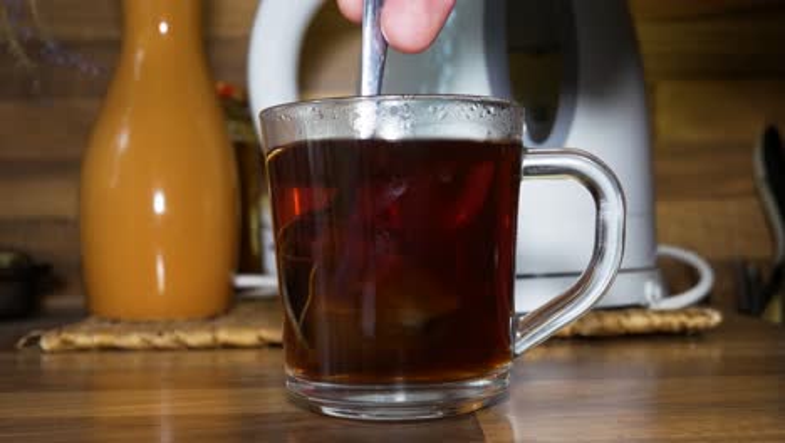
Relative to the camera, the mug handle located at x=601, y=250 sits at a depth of 43.0 centimeters.
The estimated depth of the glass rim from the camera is 39.4 centimeters.
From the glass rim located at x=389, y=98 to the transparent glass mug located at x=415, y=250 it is 4.7 centimeters.
